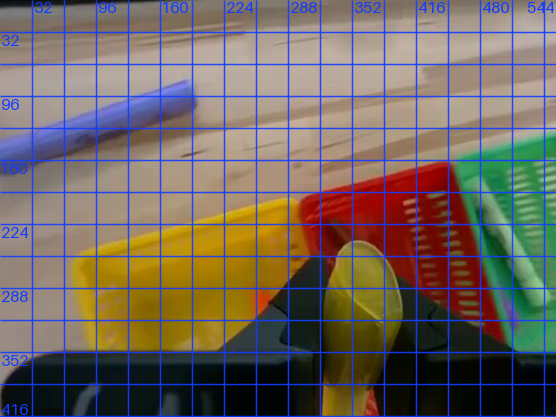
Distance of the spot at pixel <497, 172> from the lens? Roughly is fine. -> Along the camera's viewing axis, the spot at pixel <497, 172> is 12 in out.
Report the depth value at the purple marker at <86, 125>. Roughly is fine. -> The range from the camera to the purple marker at <86, 125> is 9 in.
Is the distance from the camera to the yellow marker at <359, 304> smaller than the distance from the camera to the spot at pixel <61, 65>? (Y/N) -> Y.
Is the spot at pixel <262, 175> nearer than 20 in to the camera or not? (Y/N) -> Y.
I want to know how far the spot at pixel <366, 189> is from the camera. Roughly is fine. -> The camera sees the spot at pixel <366, 189> at a depth of 9 in.
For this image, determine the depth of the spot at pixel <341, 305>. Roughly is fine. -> Looking through the camera, the spot at pixel <341, 305> is about 3 in away.
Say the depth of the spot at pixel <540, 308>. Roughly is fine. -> Measured from the camera, the spot at pixel <540, 308> is 11 in away.
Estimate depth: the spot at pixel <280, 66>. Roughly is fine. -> In this image, the depth of the spot at pixel <280, 66> is roughly 11 in.
